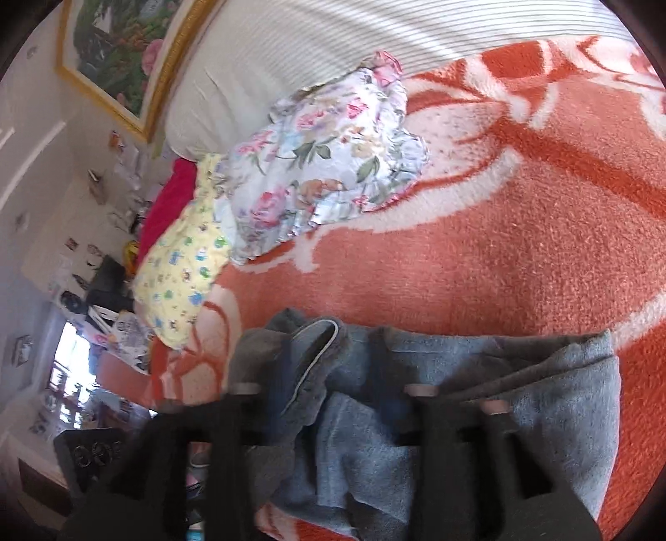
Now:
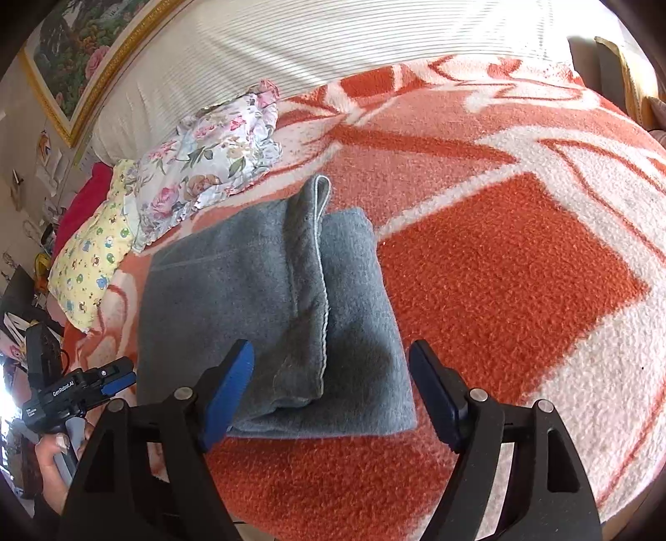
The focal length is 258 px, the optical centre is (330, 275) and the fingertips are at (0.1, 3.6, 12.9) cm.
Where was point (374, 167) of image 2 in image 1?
[586, 216]
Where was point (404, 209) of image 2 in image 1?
[632, 310]
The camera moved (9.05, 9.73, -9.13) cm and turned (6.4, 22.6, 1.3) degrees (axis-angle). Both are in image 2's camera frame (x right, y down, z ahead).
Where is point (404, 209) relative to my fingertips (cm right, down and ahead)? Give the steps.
Match in image 1: (632, 310)
Lens distortion: too large to triangulate
Depth ≈ 23.7 cm
Right of the camera ≈ 7.2 cm
Down from the camera ≈ -6.5 cm
From the fingertips = (right, down, depth) − fingertips = (7.2, -6.5, 23.7) − (0.1, 3.6, 12.9) = (7.1, -10.1, 10.8) cm
Between the fingers? no
